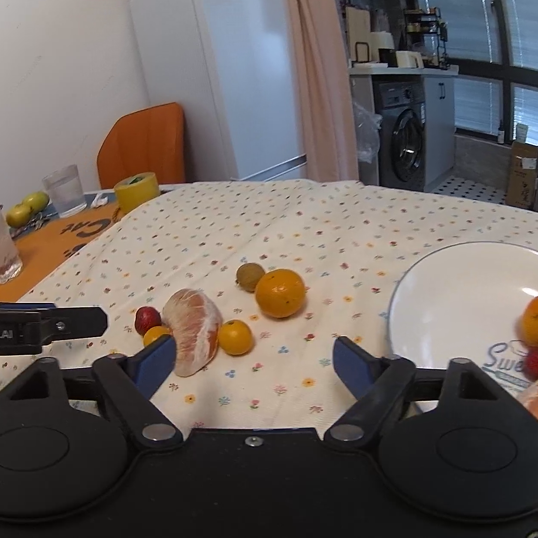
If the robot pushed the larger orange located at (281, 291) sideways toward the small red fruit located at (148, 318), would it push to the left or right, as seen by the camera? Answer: left
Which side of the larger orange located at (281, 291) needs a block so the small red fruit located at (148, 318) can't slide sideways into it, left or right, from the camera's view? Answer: left
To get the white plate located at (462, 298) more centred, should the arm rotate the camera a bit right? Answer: yes
